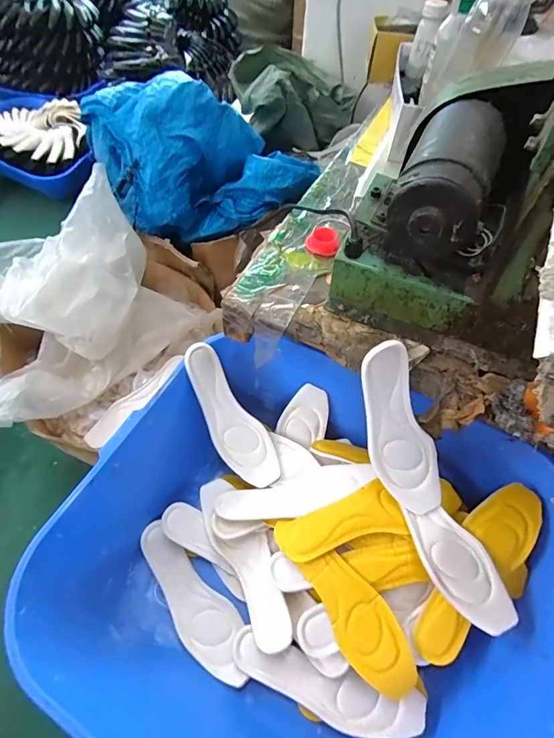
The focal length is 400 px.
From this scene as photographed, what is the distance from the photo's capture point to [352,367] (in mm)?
481

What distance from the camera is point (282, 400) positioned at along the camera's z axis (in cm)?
71.0

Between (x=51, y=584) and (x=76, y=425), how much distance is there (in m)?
0.346

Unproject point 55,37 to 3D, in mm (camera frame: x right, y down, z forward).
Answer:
(-1047, -1568, 1891)

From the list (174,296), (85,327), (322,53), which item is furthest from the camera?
(322,53)

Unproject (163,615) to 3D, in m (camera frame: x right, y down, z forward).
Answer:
(-0.162, 0.351, 0.571)

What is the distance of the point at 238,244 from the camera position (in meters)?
0.859

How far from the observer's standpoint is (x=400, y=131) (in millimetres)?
689

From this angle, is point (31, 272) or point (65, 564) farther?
point (31, 272)

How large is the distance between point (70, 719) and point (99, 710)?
3.5cm

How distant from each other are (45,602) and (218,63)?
1762 mm

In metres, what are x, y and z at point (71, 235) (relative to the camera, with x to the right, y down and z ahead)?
(-0.369, -0.240, 0.721)

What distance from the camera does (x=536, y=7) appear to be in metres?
0.844

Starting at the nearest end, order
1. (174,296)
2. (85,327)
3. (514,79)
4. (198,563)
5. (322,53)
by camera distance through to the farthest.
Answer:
(514,79) → (198,563) → (85,327) → (174,296) → (322,53)

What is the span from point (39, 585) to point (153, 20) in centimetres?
175.7

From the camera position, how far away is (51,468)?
1.122 m

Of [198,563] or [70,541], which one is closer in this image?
[70,541]

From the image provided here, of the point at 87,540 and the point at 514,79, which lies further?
the point at 87,540

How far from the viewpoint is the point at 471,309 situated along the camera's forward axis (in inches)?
17.25

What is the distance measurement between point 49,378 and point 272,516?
0.479 metres

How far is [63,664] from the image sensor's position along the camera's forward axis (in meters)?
0.439

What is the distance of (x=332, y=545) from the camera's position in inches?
20.61

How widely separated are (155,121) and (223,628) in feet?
2.905
